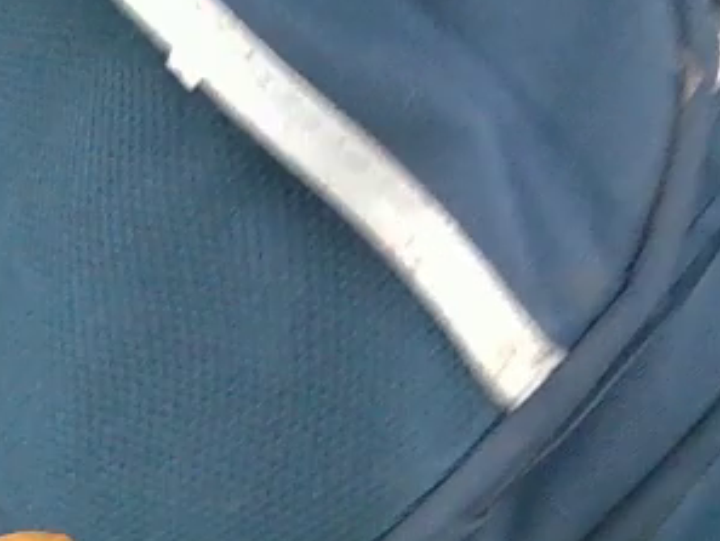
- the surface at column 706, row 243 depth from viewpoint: 14.9 cm
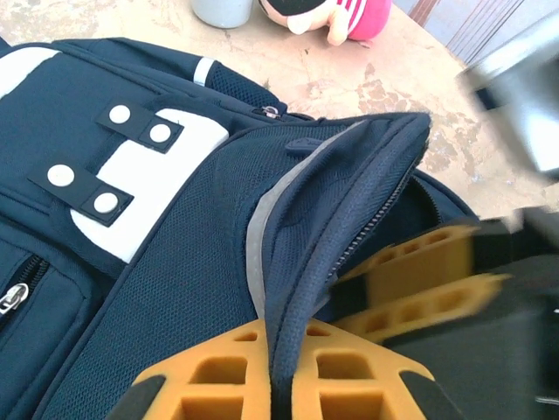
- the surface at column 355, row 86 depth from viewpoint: 42.7 cm
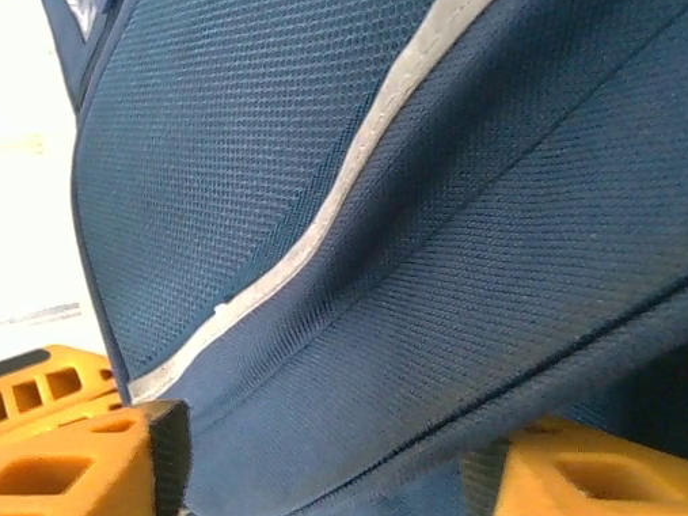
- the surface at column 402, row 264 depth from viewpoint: 9.6 cm
